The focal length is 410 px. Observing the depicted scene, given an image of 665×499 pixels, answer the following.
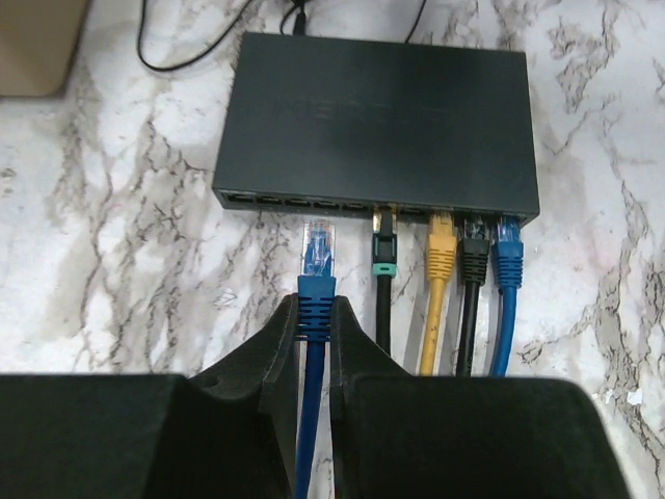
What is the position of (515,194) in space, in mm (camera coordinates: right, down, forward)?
(87, -29, 196)

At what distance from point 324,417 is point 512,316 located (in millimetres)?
170

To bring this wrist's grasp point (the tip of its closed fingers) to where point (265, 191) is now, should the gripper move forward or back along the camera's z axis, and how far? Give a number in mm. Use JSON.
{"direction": "forward", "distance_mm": 46}

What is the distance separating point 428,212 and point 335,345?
12.1 centimetres

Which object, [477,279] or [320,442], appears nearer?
[320,442]

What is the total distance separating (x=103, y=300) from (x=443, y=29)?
258 mm

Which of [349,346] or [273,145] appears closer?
[349,346]

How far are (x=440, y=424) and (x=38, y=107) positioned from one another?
11.60 inches

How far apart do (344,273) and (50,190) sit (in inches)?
6.62

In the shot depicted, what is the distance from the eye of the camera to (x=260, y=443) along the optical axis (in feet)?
0.181

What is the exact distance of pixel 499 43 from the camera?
0.847 ft

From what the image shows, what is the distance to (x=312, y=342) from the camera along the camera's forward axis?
0.433 feet

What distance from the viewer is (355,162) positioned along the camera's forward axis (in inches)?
7.89

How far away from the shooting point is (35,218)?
0.709ft

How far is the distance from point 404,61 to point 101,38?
192mm

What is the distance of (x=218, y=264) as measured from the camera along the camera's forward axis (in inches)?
8.23

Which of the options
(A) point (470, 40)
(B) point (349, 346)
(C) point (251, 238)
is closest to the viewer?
(B) point (349, 346)

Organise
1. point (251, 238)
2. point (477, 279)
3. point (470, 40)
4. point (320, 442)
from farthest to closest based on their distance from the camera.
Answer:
point (470, 40) → point (251, 238) → point (477, 279) → point (320, 442)

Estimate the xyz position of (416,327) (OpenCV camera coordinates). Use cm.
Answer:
(3.9, 3.6, 20.0)

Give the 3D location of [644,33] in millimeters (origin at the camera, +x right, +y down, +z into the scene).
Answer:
(201, -143, 262)

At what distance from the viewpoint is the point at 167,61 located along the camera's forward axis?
0.251 m

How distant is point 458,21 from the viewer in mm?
264

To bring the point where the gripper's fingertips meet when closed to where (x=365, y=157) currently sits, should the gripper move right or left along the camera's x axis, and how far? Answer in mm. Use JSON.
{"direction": "right", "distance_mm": 21}

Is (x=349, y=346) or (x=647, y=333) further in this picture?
(x=647, y=333)

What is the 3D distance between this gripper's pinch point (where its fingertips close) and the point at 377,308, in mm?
47

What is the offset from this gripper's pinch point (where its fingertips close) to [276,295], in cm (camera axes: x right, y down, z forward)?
(-2.3, 0.2, 5.5)

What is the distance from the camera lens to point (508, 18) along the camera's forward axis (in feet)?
0.870
